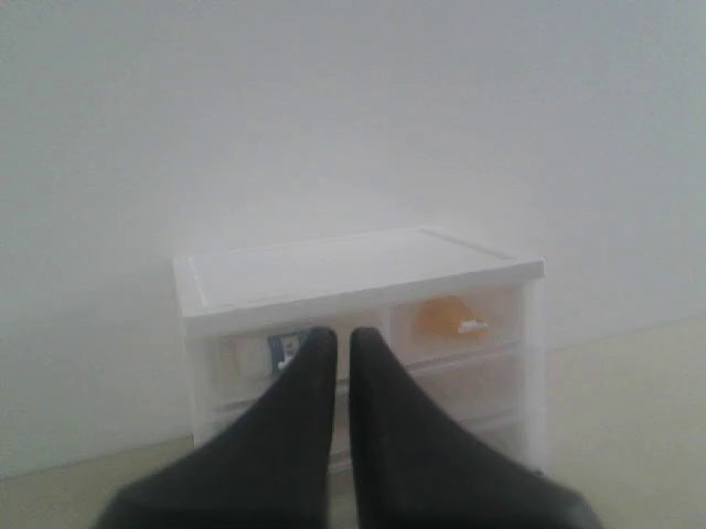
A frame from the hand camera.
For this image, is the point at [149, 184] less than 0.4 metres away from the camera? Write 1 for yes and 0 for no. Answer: 0
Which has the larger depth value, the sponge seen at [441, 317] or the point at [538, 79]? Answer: point at [538, 79]
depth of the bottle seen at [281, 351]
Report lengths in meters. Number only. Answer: 0.478
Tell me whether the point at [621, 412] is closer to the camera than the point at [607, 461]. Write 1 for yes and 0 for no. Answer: 0
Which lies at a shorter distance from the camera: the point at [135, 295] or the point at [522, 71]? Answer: point at [135, 295]
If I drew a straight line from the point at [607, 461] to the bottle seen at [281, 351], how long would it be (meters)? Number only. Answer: 0.395
